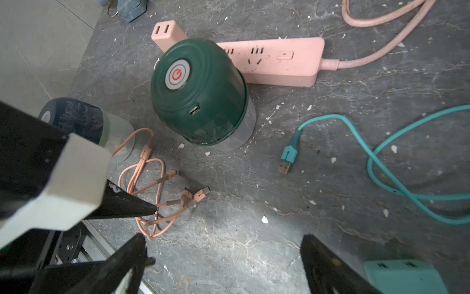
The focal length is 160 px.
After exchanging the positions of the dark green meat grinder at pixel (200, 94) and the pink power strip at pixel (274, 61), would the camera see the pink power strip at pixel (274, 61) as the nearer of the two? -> Yes
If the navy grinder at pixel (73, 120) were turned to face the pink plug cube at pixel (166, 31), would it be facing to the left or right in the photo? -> Right
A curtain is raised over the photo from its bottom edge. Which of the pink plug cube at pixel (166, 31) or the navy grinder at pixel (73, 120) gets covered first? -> The navy grinder
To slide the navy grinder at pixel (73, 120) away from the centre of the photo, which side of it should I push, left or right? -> Right
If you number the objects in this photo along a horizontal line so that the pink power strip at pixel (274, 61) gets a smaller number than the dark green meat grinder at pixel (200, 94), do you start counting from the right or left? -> Right
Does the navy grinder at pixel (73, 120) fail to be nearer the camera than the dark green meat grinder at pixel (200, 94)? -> Yes
